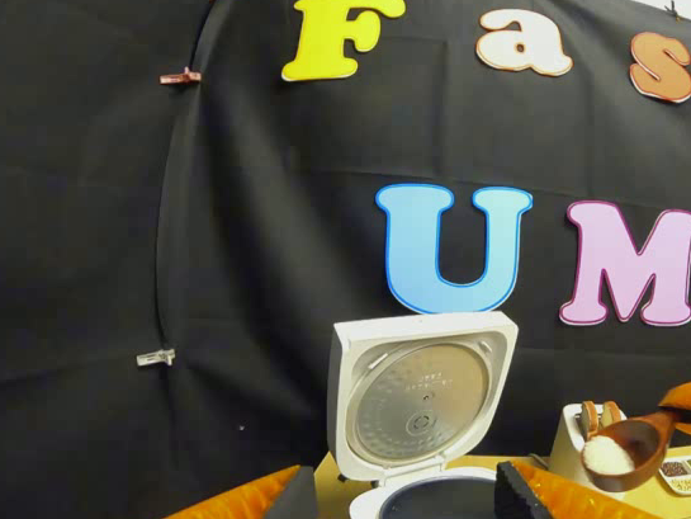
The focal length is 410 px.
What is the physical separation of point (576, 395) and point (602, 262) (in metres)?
0.356

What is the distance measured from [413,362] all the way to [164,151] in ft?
2.624

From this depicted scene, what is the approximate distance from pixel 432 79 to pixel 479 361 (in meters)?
0.720

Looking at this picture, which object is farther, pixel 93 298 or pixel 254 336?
pixel 254 336

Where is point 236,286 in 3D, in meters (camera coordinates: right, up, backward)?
(-0.255, -0.067, -0.919)

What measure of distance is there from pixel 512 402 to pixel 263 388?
1.921 feet

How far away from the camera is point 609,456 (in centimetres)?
22.8

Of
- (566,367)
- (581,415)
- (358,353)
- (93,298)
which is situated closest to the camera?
(358,353)

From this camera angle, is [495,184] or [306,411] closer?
[495,184]

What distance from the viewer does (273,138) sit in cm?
89.7

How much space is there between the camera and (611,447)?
0.235m

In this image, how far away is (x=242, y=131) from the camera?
2.913ft

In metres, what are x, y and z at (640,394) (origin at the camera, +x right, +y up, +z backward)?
(0.695, -0.357, -0.724)

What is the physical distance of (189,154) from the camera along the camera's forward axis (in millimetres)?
906

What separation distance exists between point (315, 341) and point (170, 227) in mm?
451

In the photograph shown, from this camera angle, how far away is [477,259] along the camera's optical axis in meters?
0.819

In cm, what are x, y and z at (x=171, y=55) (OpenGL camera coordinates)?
(-45.1, 58.4, -83.6)

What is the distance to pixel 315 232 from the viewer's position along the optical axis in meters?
0.887

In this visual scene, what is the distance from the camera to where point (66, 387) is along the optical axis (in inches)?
23.73

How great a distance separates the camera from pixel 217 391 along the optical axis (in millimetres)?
906

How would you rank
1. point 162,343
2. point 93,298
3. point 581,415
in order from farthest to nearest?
point 162,343
point 93,298
point 581,415

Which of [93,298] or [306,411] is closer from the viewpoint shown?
[93,298]

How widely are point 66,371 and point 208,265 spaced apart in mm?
429
